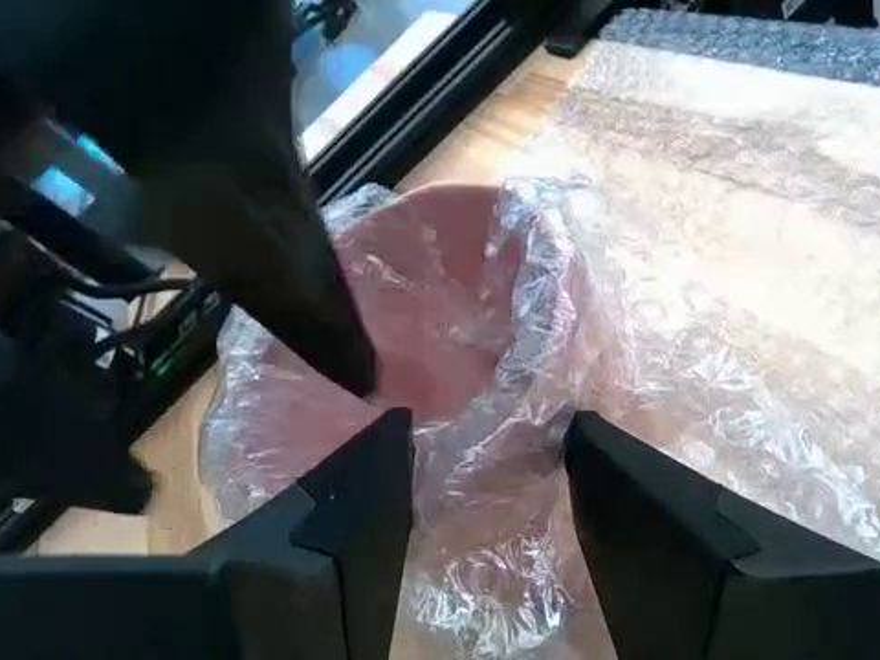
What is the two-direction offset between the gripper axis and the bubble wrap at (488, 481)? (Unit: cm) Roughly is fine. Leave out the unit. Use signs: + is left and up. (0, -1)
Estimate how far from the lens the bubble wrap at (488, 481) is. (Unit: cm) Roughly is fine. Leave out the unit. 11
